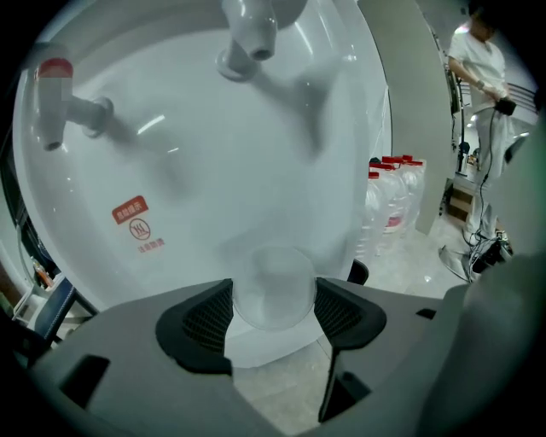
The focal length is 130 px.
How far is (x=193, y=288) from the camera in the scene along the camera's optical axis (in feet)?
0.198

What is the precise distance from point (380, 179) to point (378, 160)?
2.037 ft

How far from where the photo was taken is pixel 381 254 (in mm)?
560

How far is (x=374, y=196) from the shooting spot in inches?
15.24

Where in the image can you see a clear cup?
[270, 278]

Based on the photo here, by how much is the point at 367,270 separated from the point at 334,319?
42.4cm

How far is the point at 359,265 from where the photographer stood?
390 mm

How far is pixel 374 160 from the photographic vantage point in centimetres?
81.7

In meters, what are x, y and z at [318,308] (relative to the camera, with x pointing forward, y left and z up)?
(0.077, -0.034, -0.066)

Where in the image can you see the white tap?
(253, 32)

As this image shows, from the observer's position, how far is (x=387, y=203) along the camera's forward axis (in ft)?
1.355

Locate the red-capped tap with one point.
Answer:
[53,97]

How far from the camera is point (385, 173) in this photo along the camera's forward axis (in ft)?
1.409

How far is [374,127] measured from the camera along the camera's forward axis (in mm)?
703

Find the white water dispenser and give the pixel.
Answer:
[212, 179]

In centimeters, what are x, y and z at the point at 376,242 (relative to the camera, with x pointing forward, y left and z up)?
(48.4, -48.2, -11.9)
